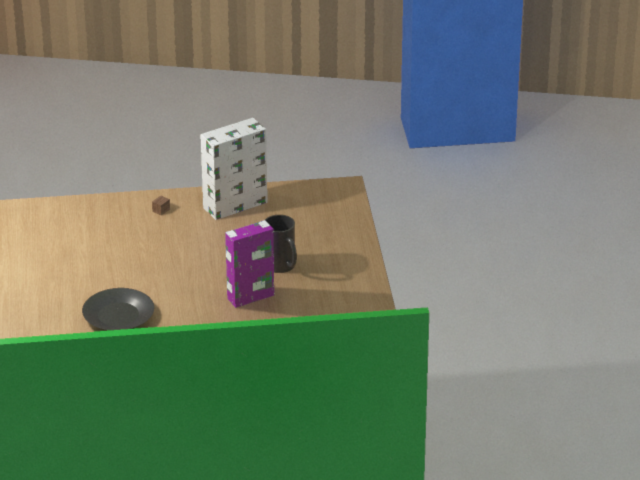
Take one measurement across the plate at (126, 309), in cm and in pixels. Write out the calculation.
Actual size: about 15.9 cm
Edges: (82, 309), (153, 309)
Size in the image = 153 - 82 = 71 px
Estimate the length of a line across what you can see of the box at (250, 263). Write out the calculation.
Actual size: about 10.9 cm
Edges: (226, 265), (273, 263)
Size in the image = sqrt((273 - 226)^2 + (265 - 263)^2) = 47 px
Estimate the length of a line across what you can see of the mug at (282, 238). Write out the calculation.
Actual size: about 13.2 cm
Edges: (278, 214), (288, 270)
Size in the image = sqrt((288 - 278)^2 + (270 - 214)^2) = 57 px
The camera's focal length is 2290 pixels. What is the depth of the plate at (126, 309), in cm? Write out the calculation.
Distance from the camera = focal length * actual size / size in the image = 2290 * 15.9 / 71 = 512.8 cm
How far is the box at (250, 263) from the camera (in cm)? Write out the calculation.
Distance from the camera = focal length * actual size / size in the image = 2290 * 10.9 / 47 = 531.1 cm
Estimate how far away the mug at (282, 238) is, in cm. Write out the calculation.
Distance from the camera = focal length * actual size / size in the image = 2290 * 13.2 / 57 = 530.3 cm
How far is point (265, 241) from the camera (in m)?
5.126
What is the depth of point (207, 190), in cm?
546.6
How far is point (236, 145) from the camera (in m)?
5.396
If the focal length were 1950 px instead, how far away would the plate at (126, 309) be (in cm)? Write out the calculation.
Distance from the camera = focal length * actual size / size in the image = 1950 * 15.9 / 71 = 436.7 cm
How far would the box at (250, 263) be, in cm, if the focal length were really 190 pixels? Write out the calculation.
Distance from the camera = focal length * actual size / size in the image = 190 * 10.9 / 47 = 44.1 cm
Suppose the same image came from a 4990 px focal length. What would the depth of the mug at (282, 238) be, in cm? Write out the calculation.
Distance from the camera = focal length * actual size / size in the image = 4990 * 13.2 / 57 = 1155.6 cm
